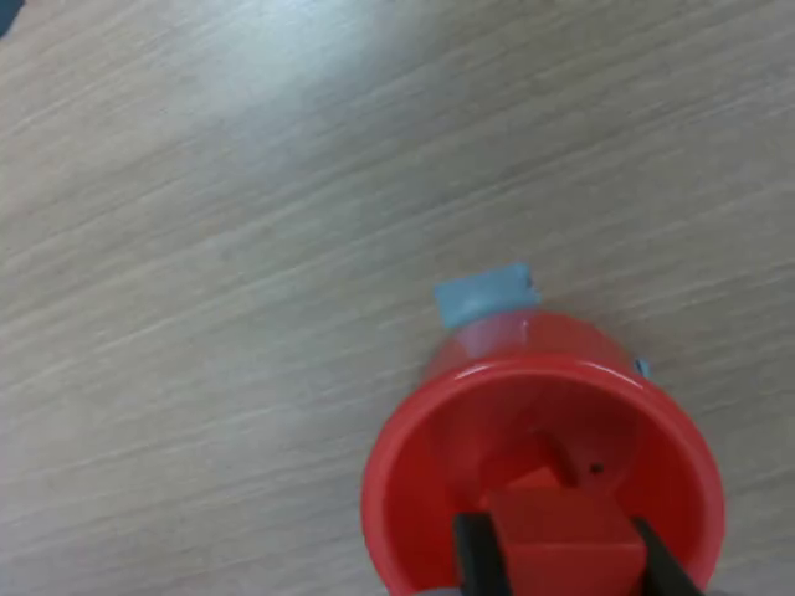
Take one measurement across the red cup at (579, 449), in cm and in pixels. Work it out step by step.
Real span: about 8.5 cm
Opposite edges: (370, 455), (705, 446)
Span in pixels = sqrt((705 - 370)^2 + (455 - 446)^2) = 335 px
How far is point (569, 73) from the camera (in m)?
0.243
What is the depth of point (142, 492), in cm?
30.6
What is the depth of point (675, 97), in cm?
24.1
